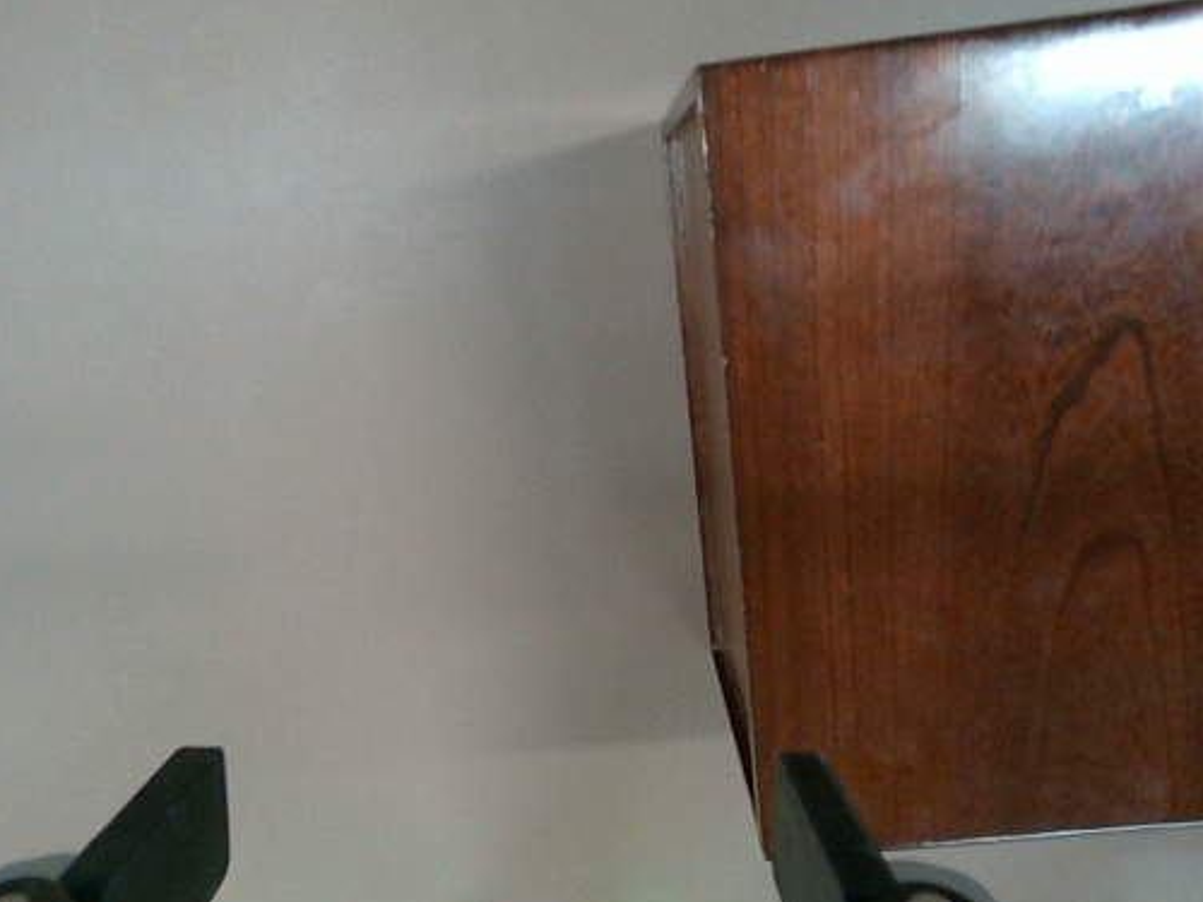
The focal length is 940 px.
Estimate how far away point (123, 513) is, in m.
0.63
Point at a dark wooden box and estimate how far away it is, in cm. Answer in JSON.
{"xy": [1002, 268], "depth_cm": 35.9}
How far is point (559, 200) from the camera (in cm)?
56.7
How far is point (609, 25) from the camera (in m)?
0.54
